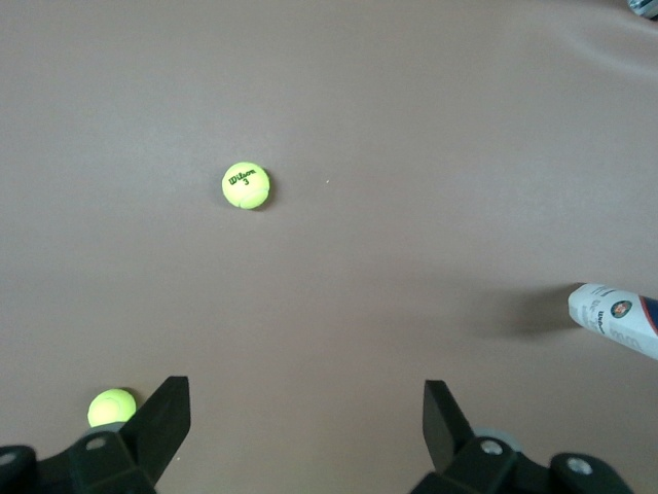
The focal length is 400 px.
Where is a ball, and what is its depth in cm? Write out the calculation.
Pixel: (245, 184)
Edge pixels: (222, 185), (269, 185)
Apparent span = 269 - 222 = 47 px
True span ≈ 6.8 cm
Depth = focal length · true span / apparent span = 400 · 6.8 / 47 = 57.9 cm
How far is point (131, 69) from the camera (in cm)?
61.1
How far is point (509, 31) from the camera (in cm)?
61.0
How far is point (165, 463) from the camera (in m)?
0.13
